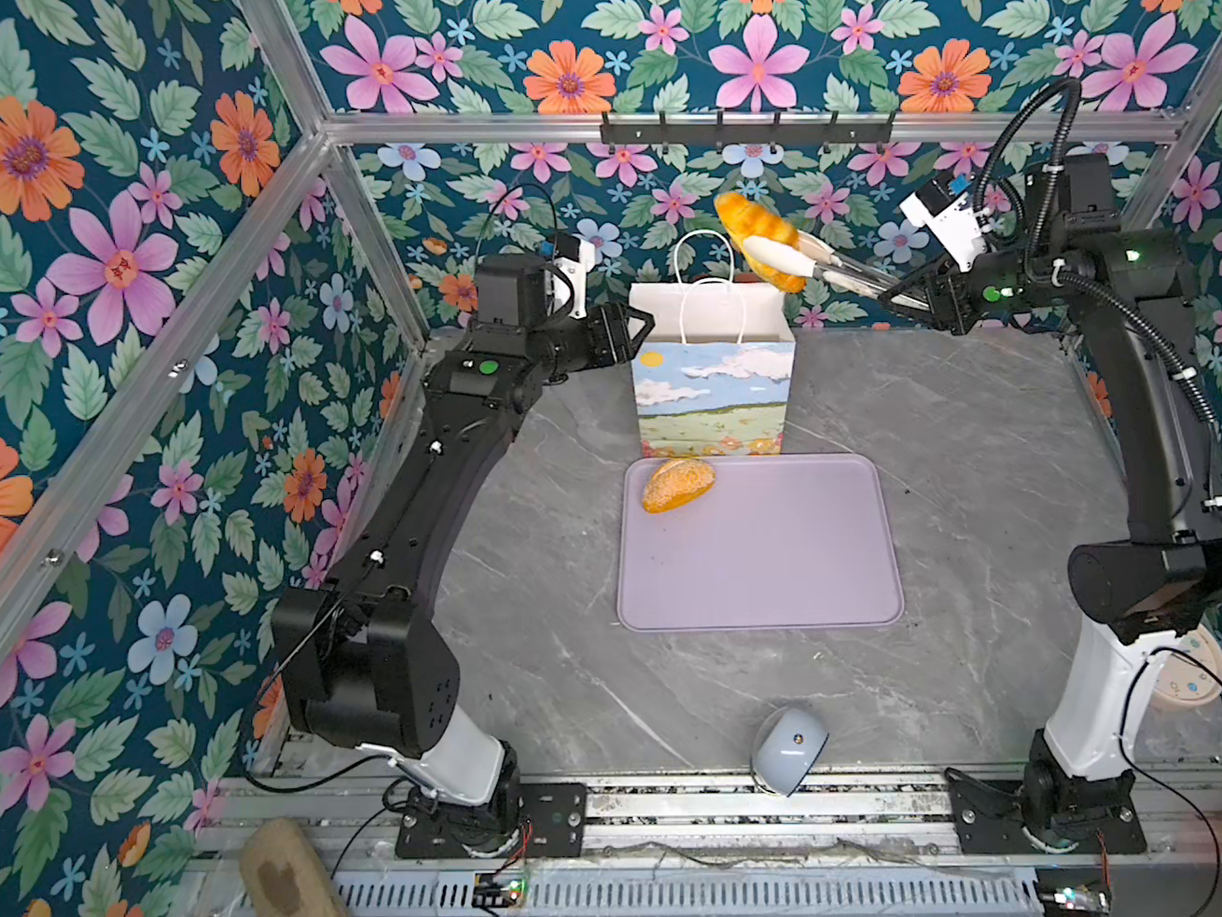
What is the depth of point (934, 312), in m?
0.684
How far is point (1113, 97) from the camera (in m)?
0.928
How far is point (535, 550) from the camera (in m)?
0.975
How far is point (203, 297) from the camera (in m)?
0.730
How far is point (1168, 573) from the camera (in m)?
0.470
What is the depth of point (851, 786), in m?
0.791
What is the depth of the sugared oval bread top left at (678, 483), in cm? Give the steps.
True span: about 11.4 cm
Opposite edges: (643, 500), (712, 466)
Span in the image = sqrt((712 - 643)^2 + (500 - 466)^2) = 77 px
Focal length: about 680 px
Distance from the camera = focal length * true span / span in the image = 680 * 11.4 / 77 = 100.7 cm
